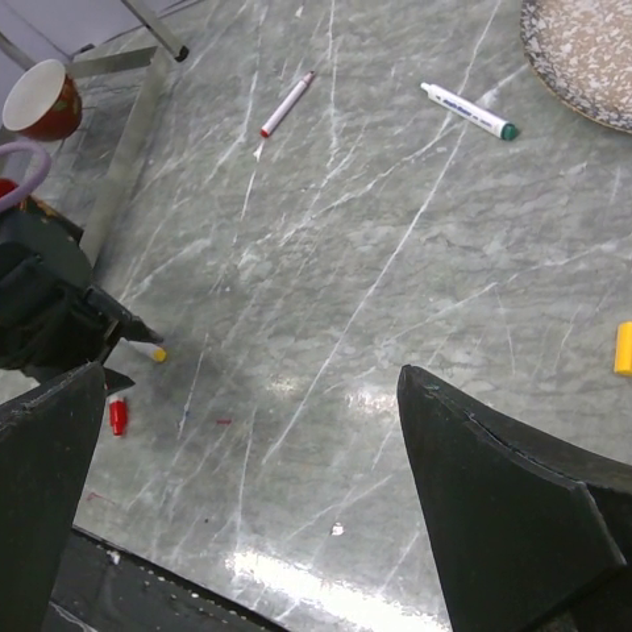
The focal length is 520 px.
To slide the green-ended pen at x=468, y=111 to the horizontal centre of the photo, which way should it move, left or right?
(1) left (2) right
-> 1
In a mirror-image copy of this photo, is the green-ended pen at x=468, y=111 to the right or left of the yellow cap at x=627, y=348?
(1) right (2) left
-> 1
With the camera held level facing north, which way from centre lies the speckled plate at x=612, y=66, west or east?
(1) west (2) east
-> 2
